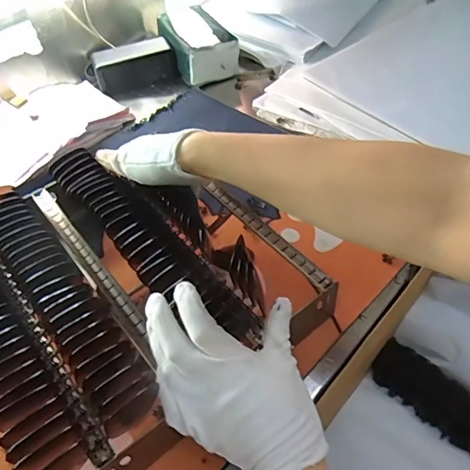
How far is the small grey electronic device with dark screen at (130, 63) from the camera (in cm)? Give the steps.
Endpoints: (95, 76), (175, 56)
Physical size ≈ 13.8 cm
Size in the image = sqrt((175 - 95)^2 + (76 - 56)^2) = 82 px
Focal length ≈ 450 px
Distance = focal length * physical size / size in the image = 450 * 13.8 / 82 = 75.7 cm
